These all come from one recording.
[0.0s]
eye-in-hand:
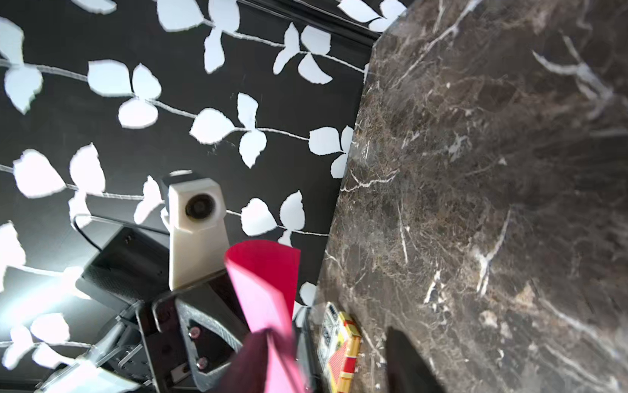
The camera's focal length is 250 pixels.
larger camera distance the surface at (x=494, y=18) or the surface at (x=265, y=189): The surface at (x=265, y=189).
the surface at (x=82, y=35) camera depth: 58.1 centimeters.
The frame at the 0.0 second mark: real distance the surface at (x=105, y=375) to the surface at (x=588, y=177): 44.2 centimeters.
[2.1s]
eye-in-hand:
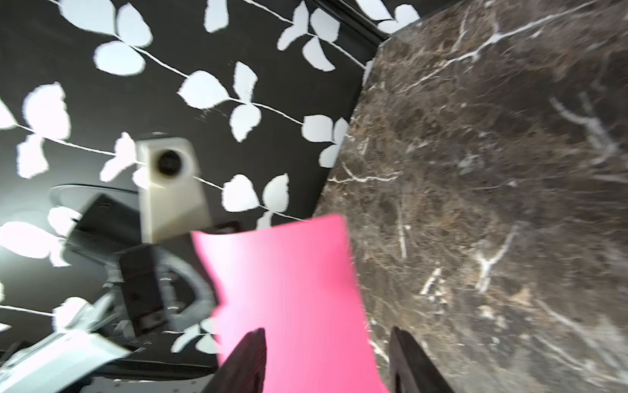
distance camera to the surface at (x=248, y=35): 60.3 centimeters.
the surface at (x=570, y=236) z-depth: 19.9 centimeters.
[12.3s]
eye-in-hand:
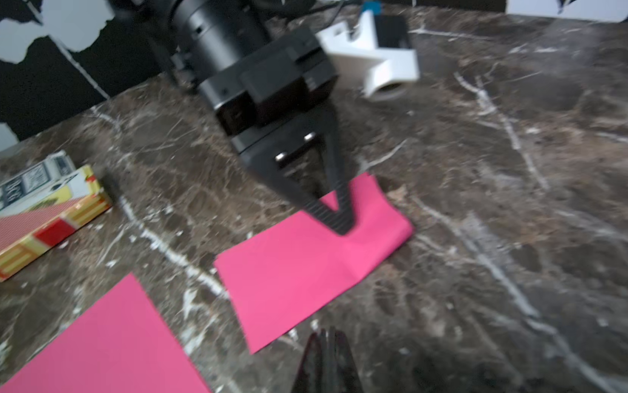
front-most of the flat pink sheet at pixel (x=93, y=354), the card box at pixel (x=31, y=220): The flat pink sheet.
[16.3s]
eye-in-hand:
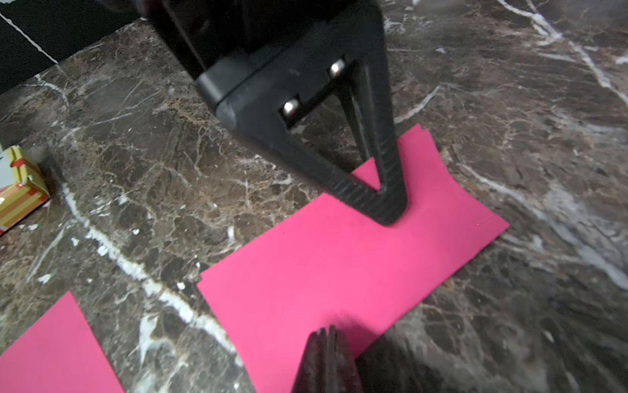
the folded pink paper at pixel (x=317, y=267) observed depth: 11.3 centimeters.
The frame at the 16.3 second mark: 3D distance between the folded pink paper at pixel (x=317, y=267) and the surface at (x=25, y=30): 56.5 centimeters.
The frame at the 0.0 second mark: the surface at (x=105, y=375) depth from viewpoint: 26.8 centimeters.
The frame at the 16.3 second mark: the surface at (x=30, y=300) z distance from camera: 15.2 centimeters.
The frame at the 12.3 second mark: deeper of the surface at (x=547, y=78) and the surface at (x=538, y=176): The surface at (x=547, y=78).
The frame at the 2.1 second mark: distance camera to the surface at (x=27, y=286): 61.6 centimeters.
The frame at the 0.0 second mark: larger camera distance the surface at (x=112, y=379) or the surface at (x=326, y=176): The surface at (x=326, y=176).
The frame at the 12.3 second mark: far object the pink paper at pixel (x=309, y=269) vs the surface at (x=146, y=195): The surface at (x=146, y=195).
